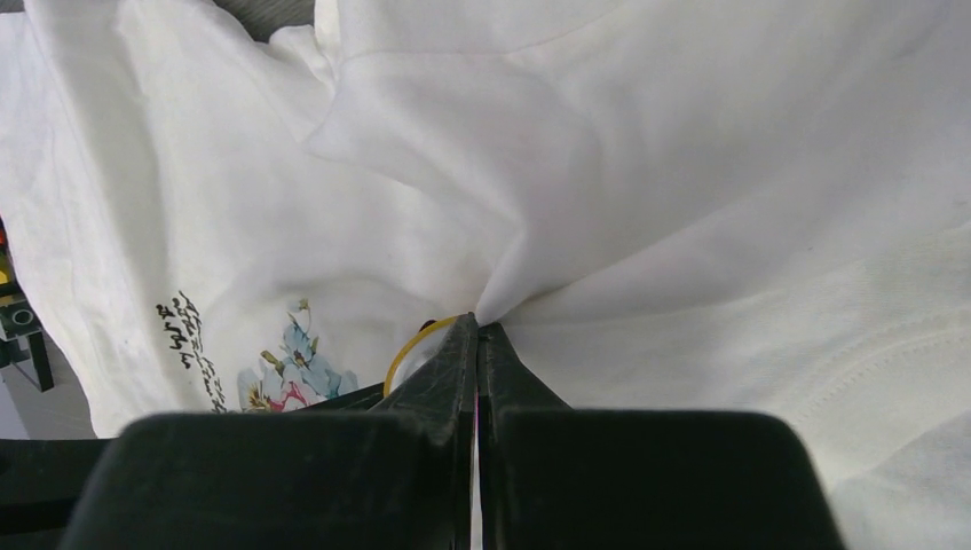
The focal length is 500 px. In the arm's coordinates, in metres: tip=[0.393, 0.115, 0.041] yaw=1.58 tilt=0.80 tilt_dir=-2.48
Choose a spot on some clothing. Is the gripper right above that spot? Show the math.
Clothing: at (655, 178)
Going straight down, the gripper lands at: (511, 313)
Error right in the image ≈ 0.042 m
Error up in the image ≈ 0.047 m
Image right, in the arm's axes = (cos(yaw), sin(yaw)) = (cos(1.58), sin(1.58)) = (-0.009, 1.000)
Image up, in the arm's axes = (-sin(yaw), cos(yaw)) = (-1.000, -0.009)
Move = error right · image right + error up · image up = 0.042 · (-0.009, 1.000) + 0.047 · (-1.000, -0.009) = (-0.047, 0.042) m
Goal = tip + move = (0.393, 0.115) + (-0.047, 0.042) = (0.346, 0.157) m
Length of the move = √((-0.047)² + 0.042²) = 0.063 m
Lined up (within 0.02 m)? 0.063 ≥ 0.02, so no
